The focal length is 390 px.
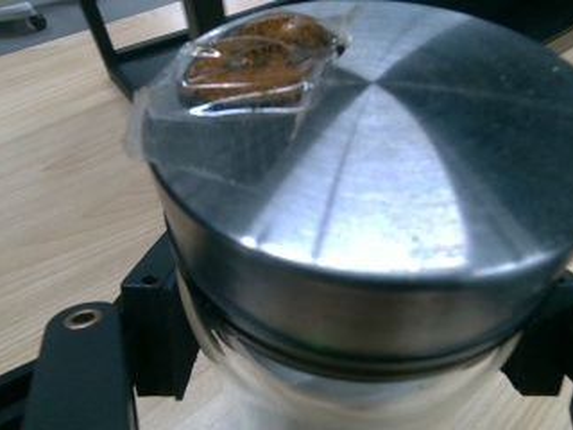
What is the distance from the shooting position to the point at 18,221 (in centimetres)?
20.8

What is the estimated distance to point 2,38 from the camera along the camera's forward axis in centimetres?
173.1

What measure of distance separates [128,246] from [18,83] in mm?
208

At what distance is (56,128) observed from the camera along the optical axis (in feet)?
0.86

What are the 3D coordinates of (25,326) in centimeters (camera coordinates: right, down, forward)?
(-11.4, 4.9, 16.9)

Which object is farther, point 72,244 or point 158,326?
point 72,244

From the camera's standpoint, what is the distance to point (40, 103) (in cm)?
28.4

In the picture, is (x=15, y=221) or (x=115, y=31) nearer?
(x=15, y=221)

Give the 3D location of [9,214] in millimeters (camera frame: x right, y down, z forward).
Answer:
(-151, 0, 212)

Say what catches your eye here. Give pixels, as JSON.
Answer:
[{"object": "glass jar", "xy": [376, 180]}]

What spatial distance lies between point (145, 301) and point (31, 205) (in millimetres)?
184

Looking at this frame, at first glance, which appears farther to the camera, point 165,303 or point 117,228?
point 117,228

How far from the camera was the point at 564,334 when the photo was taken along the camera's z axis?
0.07 metres

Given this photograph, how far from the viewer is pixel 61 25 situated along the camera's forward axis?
178.3cm

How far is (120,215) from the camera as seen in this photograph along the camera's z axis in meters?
0.21

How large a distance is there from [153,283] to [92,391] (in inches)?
0.91

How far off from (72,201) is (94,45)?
0.20 meters

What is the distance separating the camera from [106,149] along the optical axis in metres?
0.24
